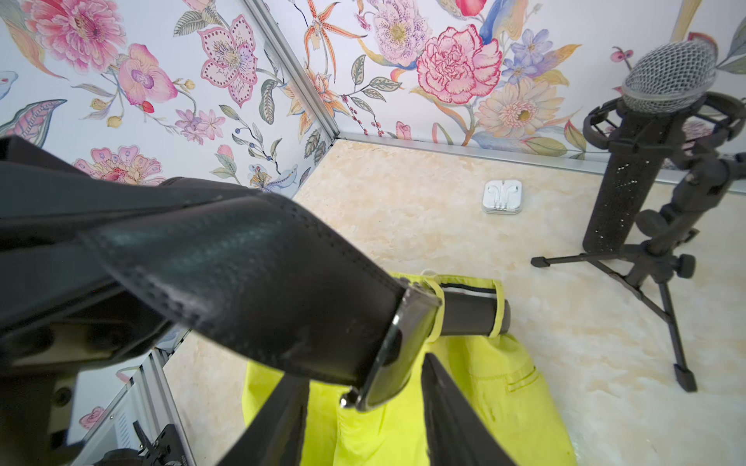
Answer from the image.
If this photo were cut into a left photo and a right photo, which one, right or left, would the white earphone case seen at <502, 196> mostly be missing from? Left.
For the white earphone case seen at <502, 196> to be kept by the crop, which half of the frame should be trimmed off, left or right? Left.
